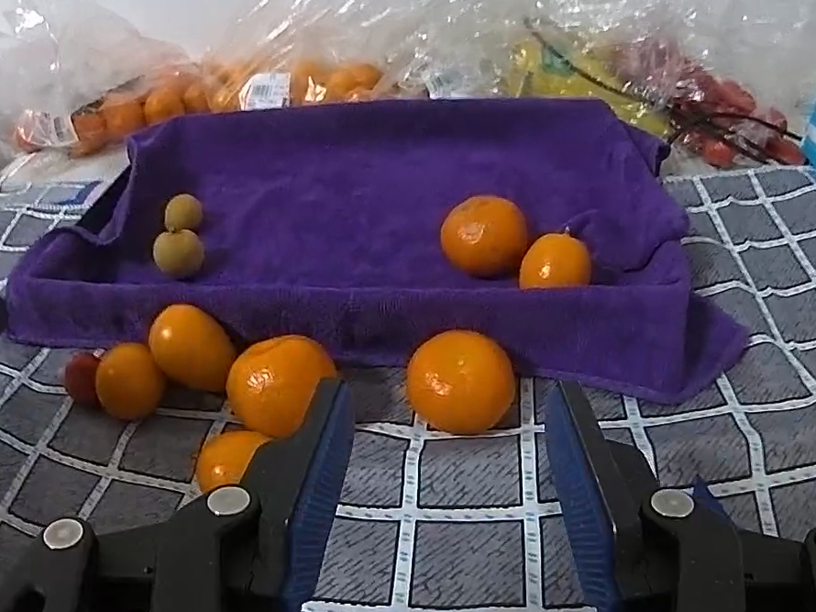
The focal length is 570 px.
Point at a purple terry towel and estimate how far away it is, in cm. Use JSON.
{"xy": [345, 178], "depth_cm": 36.7}
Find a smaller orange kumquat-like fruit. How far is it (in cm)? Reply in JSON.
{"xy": [554, 261], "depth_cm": 24.4}
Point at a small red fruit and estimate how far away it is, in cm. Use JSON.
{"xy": [81, 375], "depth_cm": 21.2}
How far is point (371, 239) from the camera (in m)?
0.311
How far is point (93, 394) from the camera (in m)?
0.213
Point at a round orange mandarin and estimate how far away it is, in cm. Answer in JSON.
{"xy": [484, 236], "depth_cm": 26.5}
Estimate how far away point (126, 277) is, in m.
0.290
